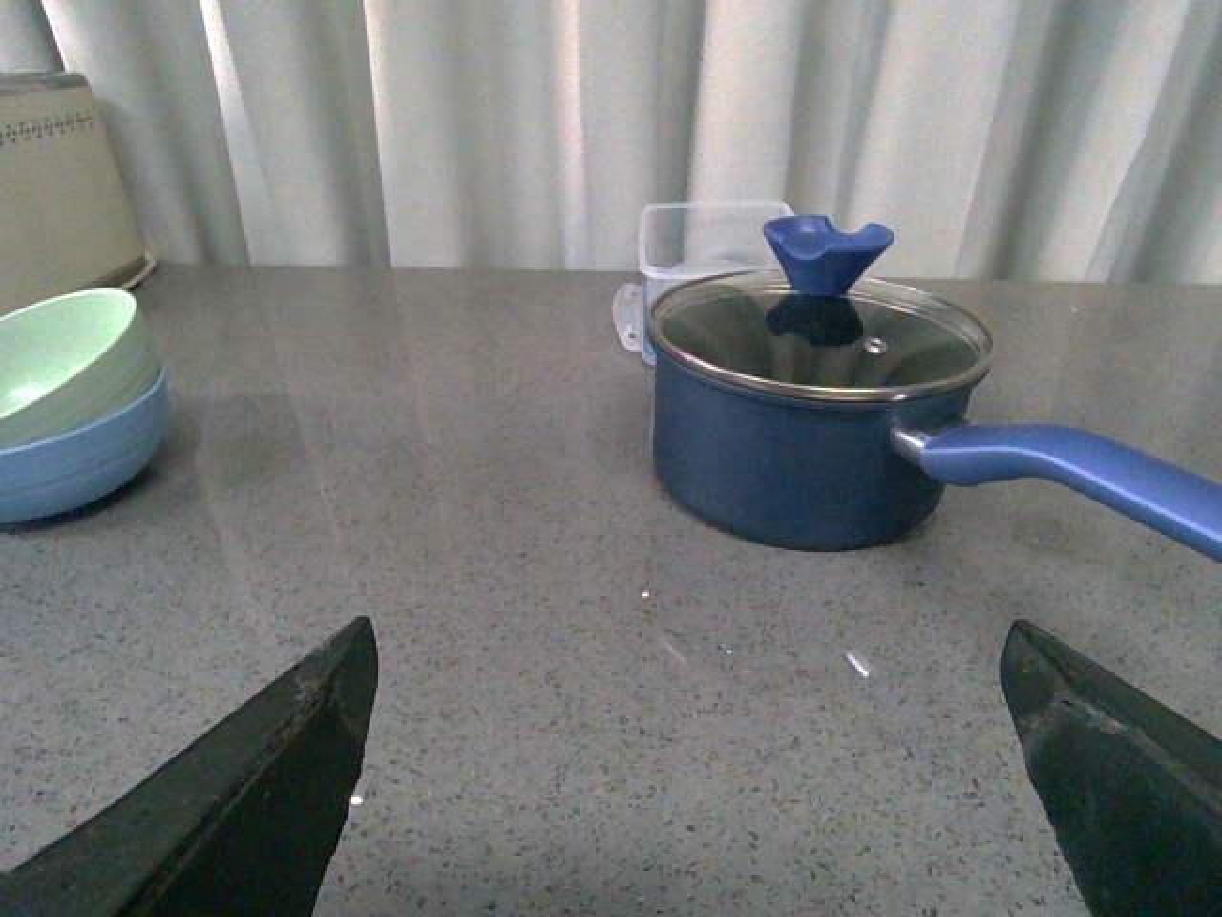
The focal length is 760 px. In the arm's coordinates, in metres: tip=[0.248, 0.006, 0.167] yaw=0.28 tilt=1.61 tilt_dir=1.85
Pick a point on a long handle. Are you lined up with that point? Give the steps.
Long handle: pixel (1079, 476)
Where the gripper would land if it went straight down: below the picture
Error right in the picture ≈ 0.153 m
Error up in the picture ≈ 0.152 m
Picture right, in the arm's axes = (cos(yaw), sin(yaw)) = (cos(0.28), sin(0.28)) = (0.961, 0.276)
Picture up, in the arm's axes = (-sin(yaw), cos(yaw)) = (-0.276, 0.961)
Move = error right * picture right + error up * picture up = 0.153 * (0.961, 0.276) + 0.152 * (-0.276, 0.961) = (0.105, 0.188) m
New position = tip + move = (0.248, 0.006) + (0.105, 0.188) = (0.353, 0.194) m
Length of the move = sqrt(0.105^2 + 0.188^2) = 0.215 m
Lined up (within 0.02 m)? 0.215 >= 0.02, so no
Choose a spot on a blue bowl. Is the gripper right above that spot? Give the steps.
Blue bowl: pixel (83, 461)
Where the gripper would land if it went straight down: below the picture
Error right in the picture ≈ -0.270 m
Error up in the picture ≈ 0.249 m
Picture right, in the arm's axes = (cos(yaw), sin(yaw)) = (cos(0.28), sin(0.28)) = (0.961, 0.276)
Picture up, in the arm's axes = (-sin(yaw), cos(yaw)) = (-0.276, 0.961)
Move = error right * picture right + error up * picture up = -0.270 * (0.961, 0.276) + 0.249 * (-0.276, 0.961) = (-0.328, 0.165) m
New position = tip + move = (0.248, 0.006) + (-0.328, 0.165) = (-0.080, 0.171) m
Length of the move = sqrt((-0.328)^2 + 0.165^2) = 0.367 m
Lined up (within 0.02 m)? 0.367 >= 0.02, so no
